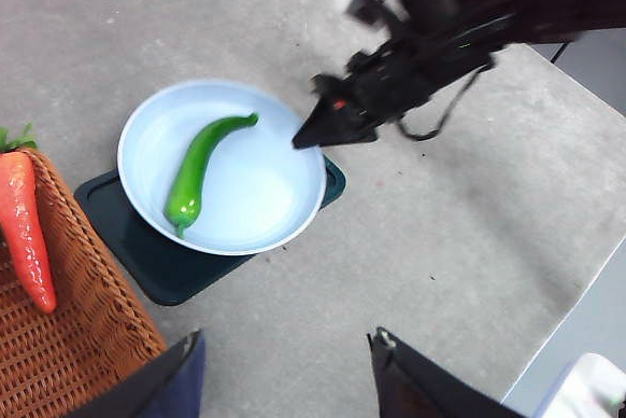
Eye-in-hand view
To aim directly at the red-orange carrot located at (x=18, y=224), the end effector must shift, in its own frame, down.
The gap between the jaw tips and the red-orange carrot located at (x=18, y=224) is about 353 mm.
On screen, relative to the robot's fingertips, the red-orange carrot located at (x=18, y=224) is higher.
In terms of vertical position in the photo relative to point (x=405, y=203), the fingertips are further down.
